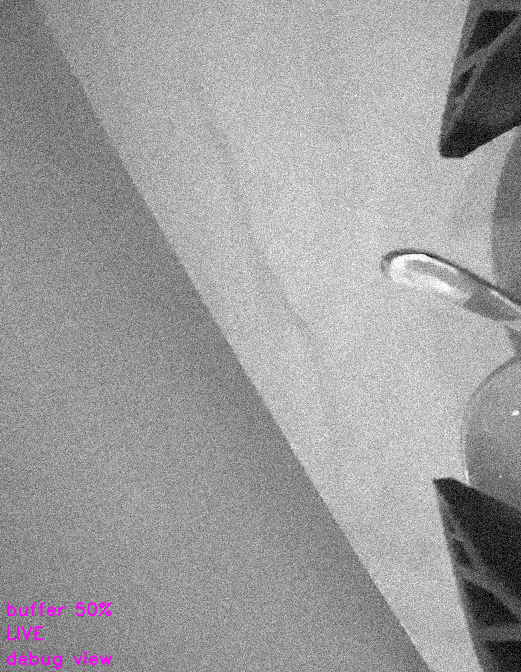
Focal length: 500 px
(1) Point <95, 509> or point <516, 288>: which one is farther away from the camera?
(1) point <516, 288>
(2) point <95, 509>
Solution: 2
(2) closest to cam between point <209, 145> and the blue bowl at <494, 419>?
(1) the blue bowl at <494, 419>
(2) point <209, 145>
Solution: 1
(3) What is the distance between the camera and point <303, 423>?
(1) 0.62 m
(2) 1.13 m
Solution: 1
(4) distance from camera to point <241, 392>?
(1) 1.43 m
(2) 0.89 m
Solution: 2
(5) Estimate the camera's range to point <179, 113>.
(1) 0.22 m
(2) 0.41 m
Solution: 2
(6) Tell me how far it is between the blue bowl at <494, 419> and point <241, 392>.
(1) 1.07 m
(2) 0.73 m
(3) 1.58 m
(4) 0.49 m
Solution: 2
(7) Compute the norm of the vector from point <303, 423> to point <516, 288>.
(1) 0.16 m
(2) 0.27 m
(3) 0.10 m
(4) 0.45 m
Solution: 4
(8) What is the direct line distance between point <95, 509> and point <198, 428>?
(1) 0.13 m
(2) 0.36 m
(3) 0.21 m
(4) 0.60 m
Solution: 3
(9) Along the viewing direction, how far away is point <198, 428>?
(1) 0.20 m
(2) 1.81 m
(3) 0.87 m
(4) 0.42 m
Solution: 3
